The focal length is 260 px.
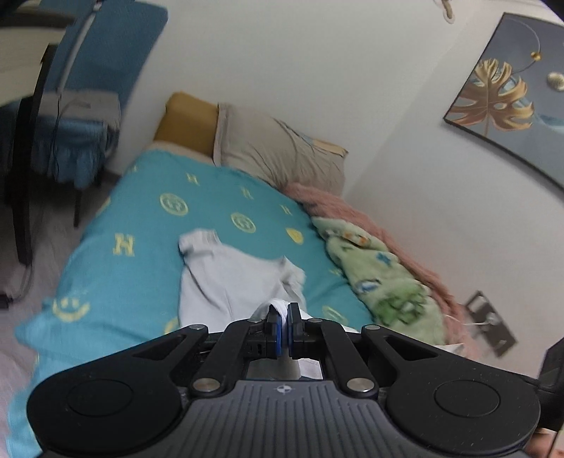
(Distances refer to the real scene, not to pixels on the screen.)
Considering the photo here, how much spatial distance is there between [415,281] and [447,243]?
1.058 ft

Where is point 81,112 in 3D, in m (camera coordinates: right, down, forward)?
(-0.706, -0.465, 0.613)

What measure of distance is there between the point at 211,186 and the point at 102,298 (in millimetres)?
540

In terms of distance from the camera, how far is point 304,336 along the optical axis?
0.350 ft

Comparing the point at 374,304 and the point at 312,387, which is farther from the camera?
the point at 374,304

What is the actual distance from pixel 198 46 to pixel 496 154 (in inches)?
52.59

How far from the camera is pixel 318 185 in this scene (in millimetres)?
1166

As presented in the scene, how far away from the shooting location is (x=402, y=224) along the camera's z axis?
1.146m

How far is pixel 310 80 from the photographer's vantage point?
106.4 centimetres

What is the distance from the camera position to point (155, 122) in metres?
0.999

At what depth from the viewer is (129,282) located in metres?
0.360

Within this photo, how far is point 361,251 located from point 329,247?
0.105 metres

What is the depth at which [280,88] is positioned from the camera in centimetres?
105.9

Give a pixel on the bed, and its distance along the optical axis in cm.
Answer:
(141, 218), 48.9 cm

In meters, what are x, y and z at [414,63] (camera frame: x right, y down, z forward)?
(0.726, -1.025, 1.070)

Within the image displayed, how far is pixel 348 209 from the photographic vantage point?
3.189ft

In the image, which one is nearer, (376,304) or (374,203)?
(376,304)
